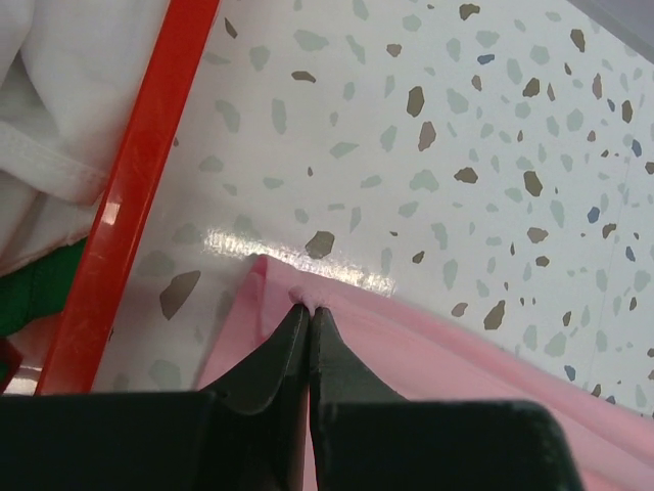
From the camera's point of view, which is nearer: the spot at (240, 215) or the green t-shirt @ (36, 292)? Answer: the green t-shirt @ (36, 292)
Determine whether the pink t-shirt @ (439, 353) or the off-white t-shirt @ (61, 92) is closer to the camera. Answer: the off-white t-shirt
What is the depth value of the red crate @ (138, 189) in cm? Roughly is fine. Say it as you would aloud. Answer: twelve centimetres
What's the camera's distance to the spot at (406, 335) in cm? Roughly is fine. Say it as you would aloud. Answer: twenty-five centimetres
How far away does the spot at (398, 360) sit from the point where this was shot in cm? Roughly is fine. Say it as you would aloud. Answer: twenty-five centimetres
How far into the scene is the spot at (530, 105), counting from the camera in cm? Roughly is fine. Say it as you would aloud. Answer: twenty-nine centimetres
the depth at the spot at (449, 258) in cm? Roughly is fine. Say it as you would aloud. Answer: twenty-six centimetres
